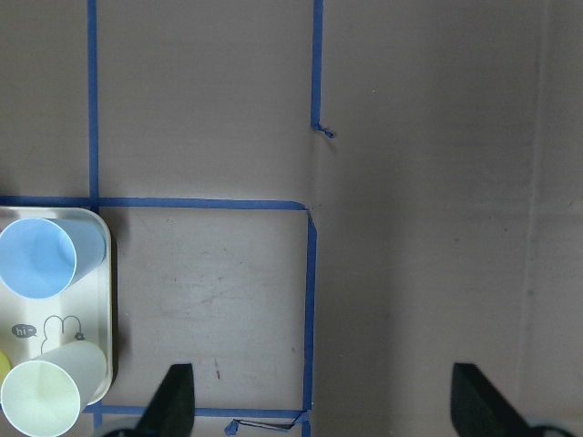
[request] How much reach is still needed along the approach axis to get level with the cream tray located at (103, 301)?
[A] 124 cm [B] 77 cm [C] 30 cm [D] 49 cm
[reply] C
[request] Side of the cream tray with respect to the end effector: left or right?
[A] right [B] left
[reply] B
